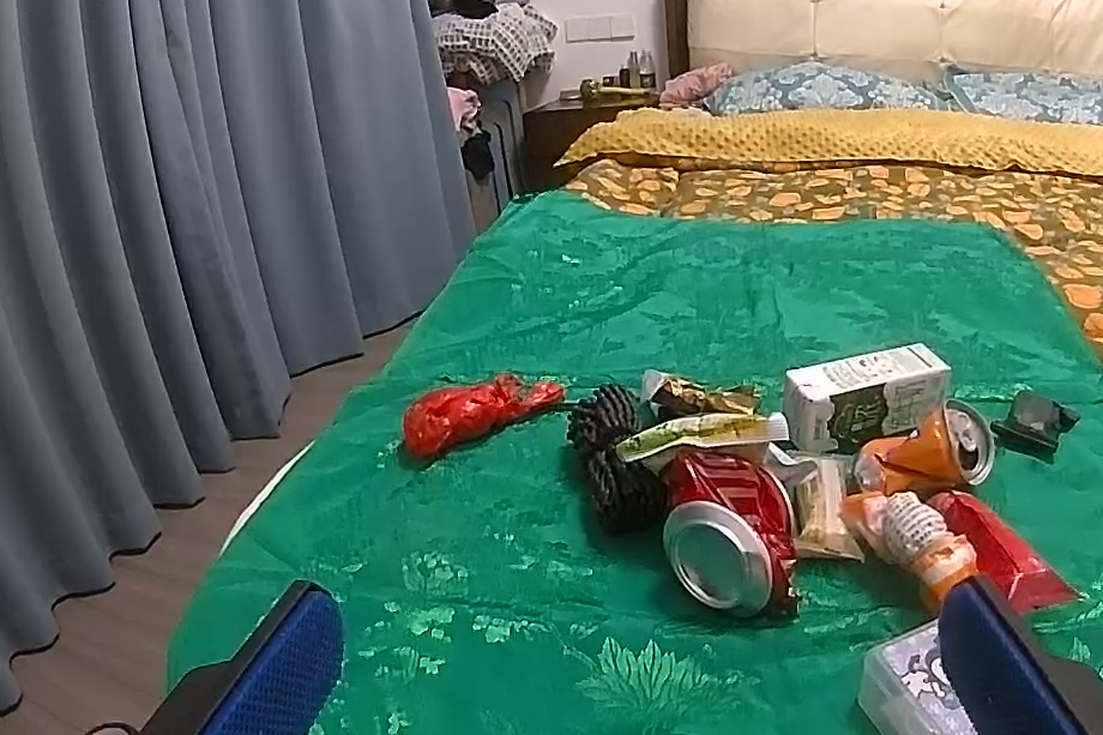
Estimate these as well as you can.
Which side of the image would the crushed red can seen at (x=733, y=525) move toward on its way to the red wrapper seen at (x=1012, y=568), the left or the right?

right

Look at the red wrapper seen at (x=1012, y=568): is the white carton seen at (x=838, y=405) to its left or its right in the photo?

left

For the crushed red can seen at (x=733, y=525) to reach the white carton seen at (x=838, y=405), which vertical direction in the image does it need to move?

up

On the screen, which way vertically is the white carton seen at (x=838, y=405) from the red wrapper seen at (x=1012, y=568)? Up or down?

up

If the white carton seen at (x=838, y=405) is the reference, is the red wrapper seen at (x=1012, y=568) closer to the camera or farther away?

closer

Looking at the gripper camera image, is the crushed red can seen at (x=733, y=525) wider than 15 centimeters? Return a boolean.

false

